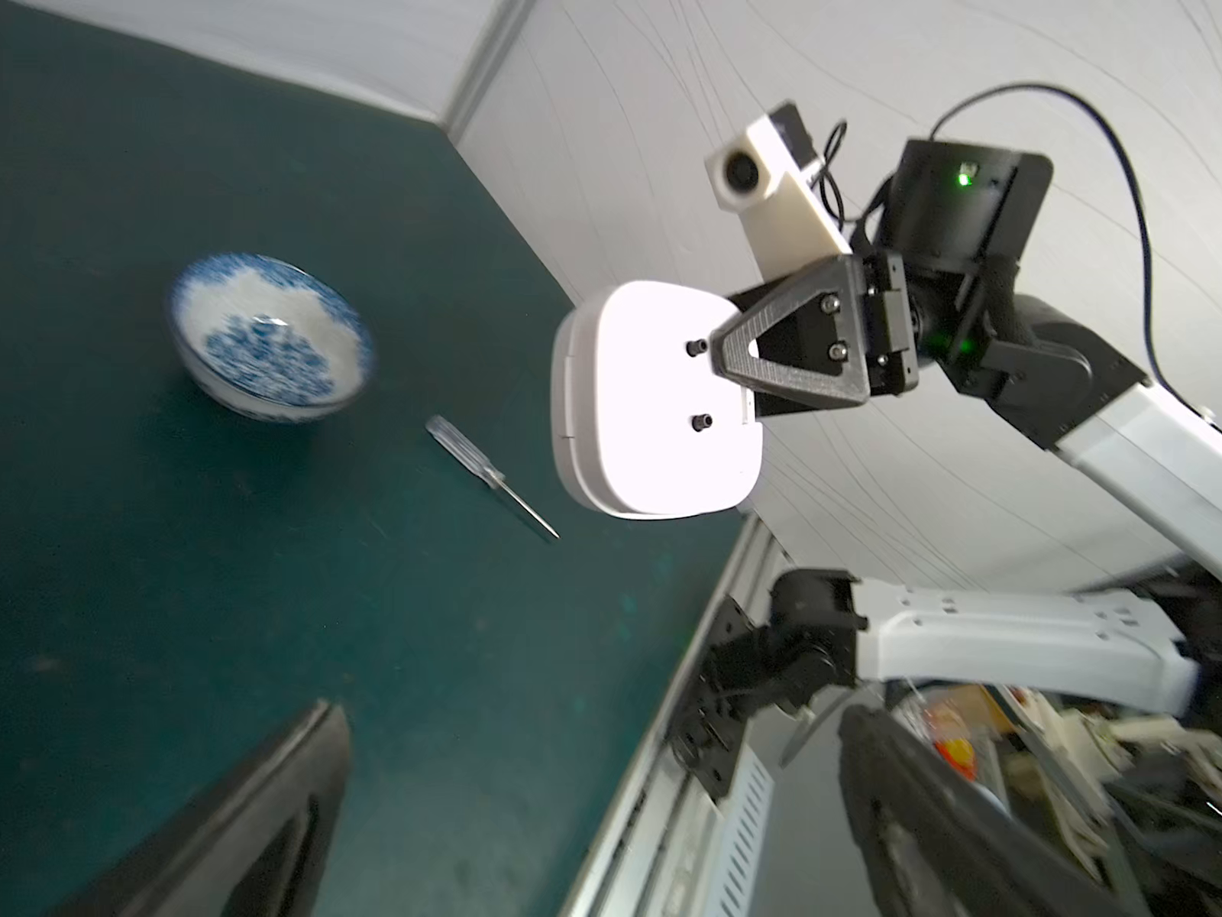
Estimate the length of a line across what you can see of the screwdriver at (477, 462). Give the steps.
True span ≈ 14.5 cm
Edges: (430, 419), (558, 537)
Apparent span = √((558 − 430)² + (537 − 419)²) = 174 px
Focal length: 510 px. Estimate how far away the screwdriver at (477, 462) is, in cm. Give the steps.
Depth = focal length × true span / apparent span = 510 × 14.5 / 174 = 42.5 cm
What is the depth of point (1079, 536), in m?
0.59
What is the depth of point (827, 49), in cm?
55.5
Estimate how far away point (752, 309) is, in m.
0.23
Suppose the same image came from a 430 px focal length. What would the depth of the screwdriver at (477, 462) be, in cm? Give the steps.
Depth = focal length × true span / apparent span = 430 × 14.5 / 174 = 35.8 cm
